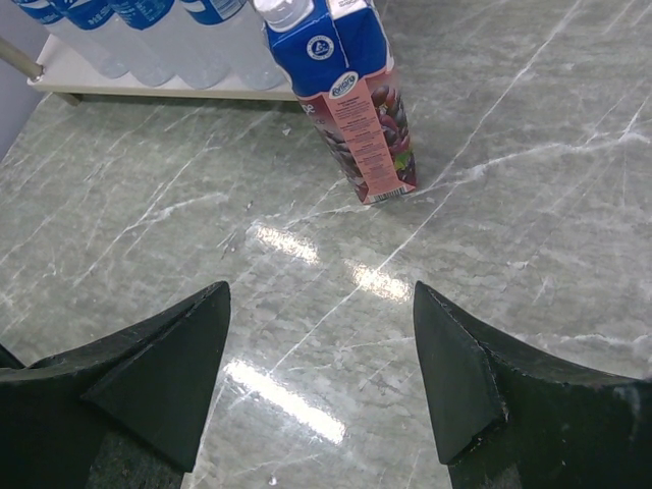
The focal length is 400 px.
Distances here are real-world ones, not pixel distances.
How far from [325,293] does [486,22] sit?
1.177ft

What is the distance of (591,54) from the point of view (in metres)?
0.405

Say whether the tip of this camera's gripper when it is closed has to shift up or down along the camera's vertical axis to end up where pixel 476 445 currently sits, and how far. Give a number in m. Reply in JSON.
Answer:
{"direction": "down", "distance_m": 0.023}

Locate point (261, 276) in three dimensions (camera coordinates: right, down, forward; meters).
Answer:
(-0.081, 0.038, 0.449)

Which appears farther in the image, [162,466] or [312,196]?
[312,196]

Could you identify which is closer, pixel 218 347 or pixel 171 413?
pixel 171 413

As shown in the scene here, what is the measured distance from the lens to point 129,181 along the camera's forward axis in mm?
562

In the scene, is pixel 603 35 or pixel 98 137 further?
pixel 98 137

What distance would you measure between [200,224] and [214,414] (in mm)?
221

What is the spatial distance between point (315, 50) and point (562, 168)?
27.5 centimetres

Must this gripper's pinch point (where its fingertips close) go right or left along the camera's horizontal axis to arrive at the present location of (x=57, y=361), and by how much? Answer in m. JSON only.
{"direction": "left", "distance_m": 0.049}

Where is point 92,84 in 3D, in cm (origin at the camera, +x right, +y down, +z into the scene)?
(-33.7, -22.1, 55.4)

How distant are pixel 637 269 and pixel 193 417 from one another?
374 mm

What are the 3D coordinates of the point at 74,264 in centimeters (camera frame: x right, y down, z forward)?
(-35.7, 3.0, 54.9)

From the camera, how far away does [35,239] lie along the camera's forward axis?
0.590 meters

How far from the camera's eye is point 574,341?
0.335m

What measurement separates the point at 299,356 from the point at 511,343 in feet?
1.116

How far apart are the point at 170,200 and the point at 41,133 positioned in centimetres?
33.2

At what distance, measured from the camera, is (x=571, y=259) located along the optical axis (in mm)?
355

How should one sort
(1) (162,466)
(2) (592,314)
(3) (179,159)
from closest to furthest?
(1) (162,466), (2) (592,314), (3) (179,159)

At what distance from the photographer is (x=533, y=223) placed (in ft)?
1.228

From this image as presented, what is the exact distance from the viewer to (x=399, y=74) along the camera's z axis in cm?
47.2

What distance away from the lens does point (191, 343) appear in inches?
4.34

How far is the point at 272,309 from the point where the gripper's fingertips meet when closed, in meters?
0.295

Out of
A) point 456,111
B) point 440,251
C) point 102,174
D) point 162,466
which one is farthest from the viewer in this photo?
point 102,174

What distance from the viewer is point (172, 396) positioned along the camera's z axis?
0.323 feet

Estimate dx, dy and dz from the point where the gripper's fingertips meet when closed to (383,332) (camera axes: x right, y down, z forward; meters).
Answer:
(0.054, 0.069, 0.239)
